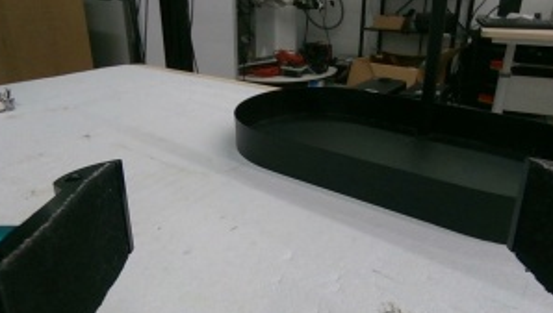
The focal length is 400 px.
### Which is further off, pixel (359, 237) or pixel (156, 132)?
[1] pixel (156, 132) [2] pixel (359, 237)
[1] pixel (156, 132)

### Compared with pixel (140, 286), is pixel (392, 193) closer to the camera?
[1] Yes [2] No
[2] No

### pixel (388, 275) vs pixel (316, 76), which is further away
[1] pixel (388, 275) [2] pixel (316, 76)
[2] pixel (316, 76)

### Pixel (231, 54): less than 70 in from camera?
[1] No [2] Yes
[1] No

